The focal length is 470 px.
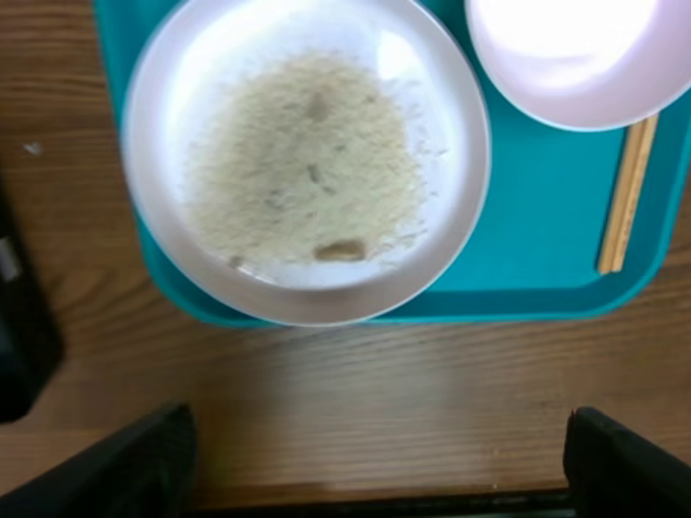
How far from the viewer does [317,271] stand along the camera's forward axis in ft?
0.922

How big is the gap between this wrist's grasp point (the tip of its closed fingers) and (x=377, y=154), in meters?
0.181

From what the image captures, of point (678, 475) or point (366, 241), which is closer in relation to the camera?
point (678, 475)

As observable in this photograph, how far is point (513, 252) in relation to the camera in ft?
0.917

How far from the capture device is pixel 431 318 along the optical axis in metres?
0.285

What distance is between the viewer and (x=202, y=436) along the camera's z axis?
34.2 centimetres

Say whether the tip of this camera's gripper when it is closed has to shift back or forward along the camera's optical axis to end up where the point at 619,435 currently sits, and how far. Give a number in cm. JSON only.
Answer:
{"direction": "back", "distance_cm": 2.1}

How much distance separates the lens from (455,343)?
1.006ft

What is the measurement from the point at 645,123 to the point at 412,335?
0.185 m

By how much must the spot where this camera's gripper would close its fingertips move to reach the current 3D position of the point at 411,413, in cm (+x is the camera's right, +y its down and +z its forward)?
(4.0, 7.6, 23.4)

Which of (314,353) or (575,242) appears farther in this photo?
(314,353)

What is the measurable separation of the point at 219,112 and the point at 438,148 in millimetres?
117

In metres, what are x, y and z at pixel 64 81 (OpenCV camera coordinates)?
(-0.146, -0.093, 0.254)

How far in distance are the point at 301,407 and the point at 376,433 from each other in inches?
2.27

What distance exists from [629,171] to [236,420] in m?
0.301

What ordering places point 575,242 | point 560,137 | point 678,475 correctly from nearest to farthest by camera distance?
point 678,475
point 560,137
point 575,242

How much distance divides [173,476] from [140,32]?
22.7cm

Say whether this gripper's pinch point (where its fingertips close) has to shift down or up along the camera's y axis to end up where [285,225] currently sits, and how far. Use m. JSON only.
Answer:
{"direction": "up", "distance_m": 0.053}

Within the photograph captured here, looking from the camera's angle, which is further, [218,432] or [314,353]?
[218,432]

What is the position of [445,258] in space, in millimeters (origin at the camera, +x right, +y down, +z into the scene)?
(57, 0, 262)

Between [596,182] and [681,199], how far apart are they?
0.185 feet

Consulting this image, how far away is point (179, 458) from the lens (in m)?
0.092

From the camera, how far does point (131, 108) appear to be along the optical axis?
0.234m

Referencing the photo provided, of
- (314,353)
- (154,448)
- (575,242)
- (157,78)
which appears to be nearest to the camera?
(154,448)

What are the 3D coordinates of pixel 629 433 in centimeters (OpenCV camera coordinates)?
(4.8, 2.9, 7.4)

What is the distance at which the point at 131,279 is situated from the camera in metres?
0.296

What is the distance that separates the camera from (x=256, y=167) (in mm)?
256
